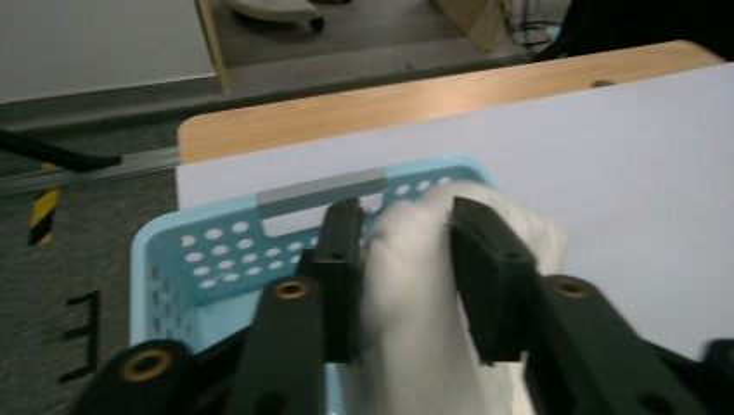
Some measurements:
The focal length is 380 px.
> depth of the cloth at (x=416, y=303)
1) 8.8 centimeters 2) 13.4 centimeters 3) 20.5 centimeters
1)
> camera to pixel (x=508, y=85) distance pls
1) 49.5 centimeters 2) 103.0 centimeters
1)
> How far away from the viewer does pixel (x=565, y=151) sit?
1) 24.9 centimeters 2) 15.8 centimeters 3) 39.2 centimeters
3)
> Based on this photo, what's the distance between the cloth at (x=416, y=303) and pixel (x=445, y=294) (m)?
0.009 meters
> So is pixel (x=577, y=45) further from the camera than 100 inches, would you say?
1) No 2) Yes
1)
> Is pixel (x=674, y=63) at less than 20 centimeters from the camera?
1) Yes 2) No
2)
